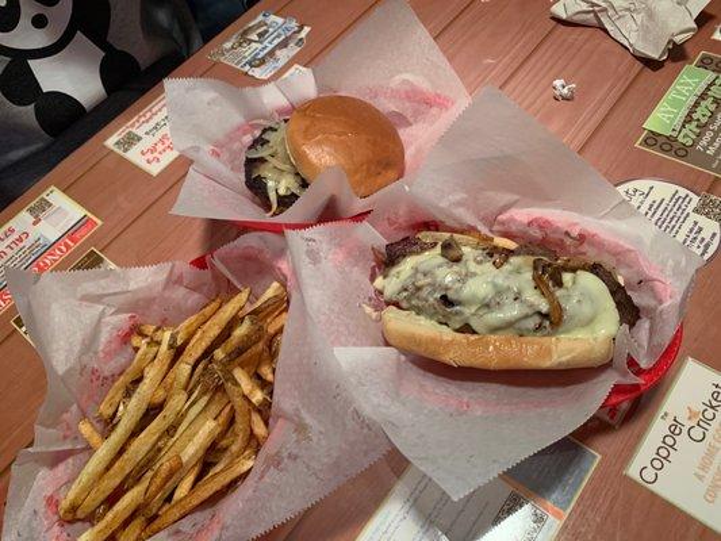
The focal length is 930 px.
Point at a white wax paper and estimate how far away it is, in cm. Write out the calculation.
Position in the image: (505, 203)
Edge pixels: (387, 434), (582, 162)
Size in the image = √((582 - 387)² + (434 - 162)²) = 335 px
Actual size ≈ 22.7 cm
Depth = focal length × actual size / size in the image = 930 × 22.7 / 335 = 63.0 cm
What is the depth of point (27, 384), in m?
0.702
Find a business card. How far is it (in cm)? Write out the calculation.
Position in the image: (77, 265)
Edge pixels: (16, 330), (100, 253)
Size in the image = √((100 - 16)² + (330 - 253)²) = 114 px
Actual size ≈ 9.3 cm
Depth = focal length × actual size / size in the image = 930 × 9.3 / 114 = 75.9 cm
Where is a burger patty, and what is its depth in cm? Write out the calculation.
Position in the image: (260, 179)
Edge pixels: (253, 139), (276, 214)
Size in the image = √((276 - 253)² + (214 - 139)²) = 78 px
Actual size ≈ 6.0 cm
Depth = focal length × actual size / size in the image = 930 × 6.0 / 78 = 71.5 cm
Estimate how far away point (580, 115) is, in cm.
78.4
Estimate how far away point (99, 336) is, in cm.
64.9
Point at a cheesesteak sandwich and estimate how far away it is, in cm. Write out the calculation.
Position in the image: (498, 302)
Edge pixels: (374, 283), (636, 321)
Size in the image = √((636 - 374)² + (321 - 283)²) = 265 px
Actual size ≈ 17.3 cm
Depth = focal length × actual size / size in the image = 930 × 17.3 / 265 = 60.7 cm
